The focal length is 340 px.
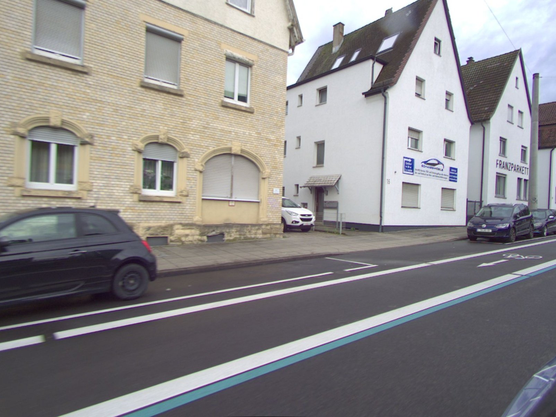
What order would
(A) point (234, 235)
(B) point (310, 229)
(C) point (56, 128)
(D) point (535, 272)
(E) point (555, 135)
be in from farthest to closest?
(E) point (555, 135)
(B) point (310, 229)
(A) point (234, 235)
(C) point (56, 128)
(D) point (535, 272)

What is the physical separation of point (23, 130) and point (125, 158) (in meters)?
2.51

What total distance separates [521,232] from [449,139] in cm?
797

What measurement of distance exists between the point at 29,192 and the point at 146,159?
3.40 metres

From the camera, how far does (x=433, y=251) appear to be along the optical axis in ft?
39.4

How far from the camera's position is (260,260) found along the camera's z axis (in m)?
9.28

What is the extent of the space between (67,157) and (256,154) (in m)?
6.13

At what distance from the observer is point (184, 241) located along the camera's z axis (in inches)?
438

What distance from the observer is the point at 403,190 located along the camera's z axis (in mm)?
19074

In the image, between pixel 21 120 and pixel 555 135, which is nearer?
pixel 21 120

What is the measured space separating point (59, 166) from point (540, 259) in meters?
13.9

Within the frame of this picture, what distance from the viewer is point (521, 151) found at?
29744 mm

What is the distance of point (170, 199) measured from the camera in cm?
1079

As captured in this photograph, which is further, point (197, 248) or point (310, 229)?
point (310, 229)

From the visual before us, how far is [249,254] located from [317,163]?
44.0 feet

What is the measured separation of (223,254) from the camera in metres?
9.78

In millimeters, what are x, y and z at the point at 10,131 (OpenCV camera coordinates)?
(-6573, -1828, 8255)

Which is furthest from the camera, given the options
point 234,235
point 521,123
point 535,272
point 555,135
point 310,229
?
point 555,135

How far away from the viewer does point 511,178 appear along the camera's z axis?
2863 centimetres

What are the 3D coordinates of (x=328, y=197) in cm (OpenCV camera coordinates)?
(305, -66, 2110)

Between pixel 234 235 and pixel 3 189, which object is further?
pixel 234 235

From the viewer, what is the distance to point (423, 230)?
18.5 metres

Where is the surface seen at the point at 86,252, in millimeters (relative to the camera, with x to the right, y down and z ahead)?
(-2885, 639, 5108)
